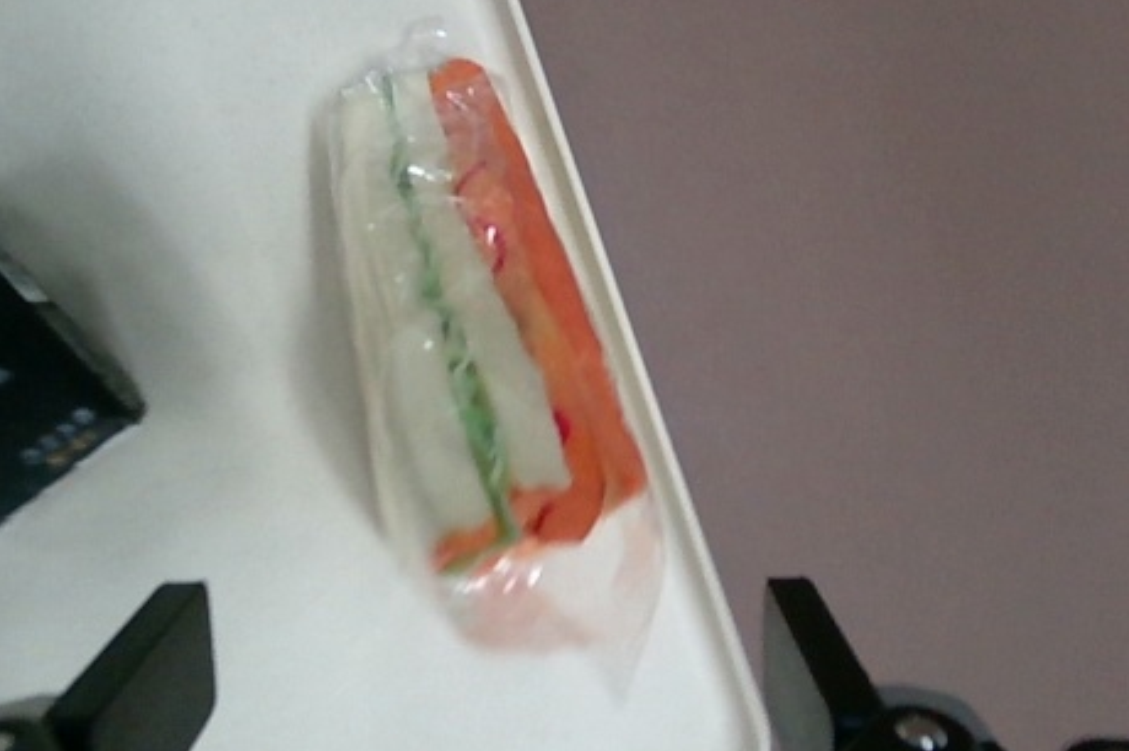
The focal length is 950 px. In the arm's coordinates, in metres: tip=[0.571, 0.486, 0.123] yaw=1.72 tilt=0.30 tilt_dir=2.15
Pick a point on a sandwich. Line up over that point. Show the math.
Sandwich: at (477, 359)
Going straight down, the gripper lands at: (430, 479)
Gap right in the image ≈ 0.013 m
Gap up in the image ≈ 0.029 m
Image right, in the arm's axes = (cos(yaw), sin(yaw)) = (cos(1.72), sin(1.72)) = (-0.149, 0.989)
Image up, in the arm's axes = (-sin(yaw), cos(yaw)) = (-0.989, -0.149)
Move = gap right × image right + gap up × image up = 0.013 × (-0.149, 0.989) + 0.029 × (-0.989, -0.149) = (-0.031, 0.009) m
New position = tip + move = (0.571, 0.486) + (-0.031, 0.009) = (0.540, 0.495) m
Distance to move = √((-0.031)² + 0.009²) = 0.032 m
Lined up to begin with (within 0.02 m)? 0.032 ≥ 0.02, so no
